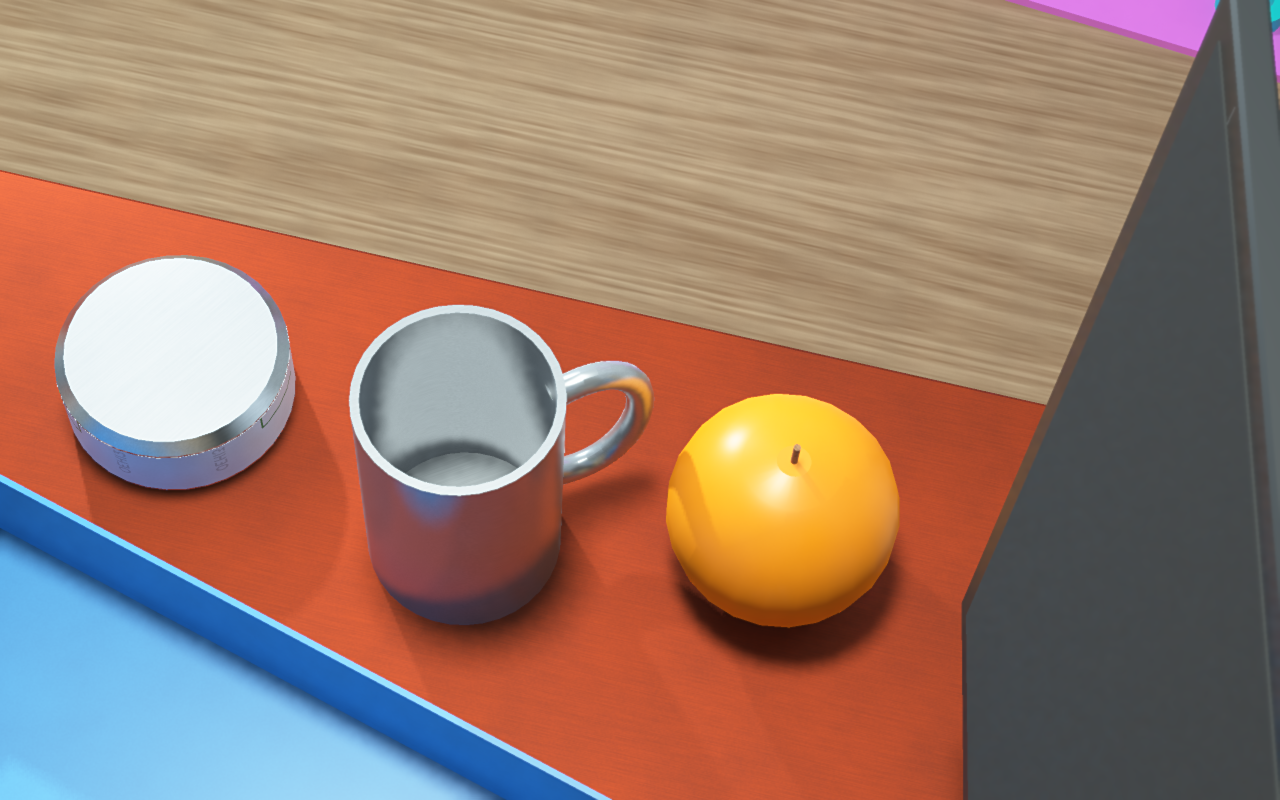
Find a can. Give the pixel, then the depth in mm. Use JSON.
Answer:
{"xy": [176, 372], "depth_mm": 830}

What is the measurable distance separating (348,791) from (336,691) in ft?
0.115

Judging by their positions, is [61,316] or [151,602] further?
[61,316]

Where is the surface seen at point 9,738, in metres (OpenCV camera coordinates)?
(-0.219, 0.117, 0.795)

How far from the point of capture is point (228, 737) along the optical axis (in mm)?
799

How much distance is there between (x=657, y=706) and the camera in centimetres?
81.5

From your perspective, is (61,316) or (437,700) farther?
(61,316)

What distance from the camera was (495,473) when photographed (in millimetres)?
851

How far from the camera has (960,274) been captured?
1775 millimetres

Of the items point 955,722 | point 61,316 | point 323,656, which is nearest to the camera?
point 323,656

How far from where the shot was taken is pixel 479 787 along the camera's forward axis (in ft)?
2.606

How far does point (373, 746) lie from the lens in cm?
80.0

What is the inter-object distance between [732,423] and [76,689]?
248 millimetres

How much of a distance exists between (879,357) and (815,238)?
11.4cm

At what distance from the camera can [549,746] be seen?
806 mm

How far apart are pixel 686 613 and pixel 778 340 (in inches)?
36.17

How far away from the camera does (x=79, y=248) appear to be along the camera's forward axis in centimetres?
89.4

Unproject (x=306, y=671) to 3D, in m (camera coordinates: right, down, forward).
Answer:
(-0.115, 0.093, 0.788)
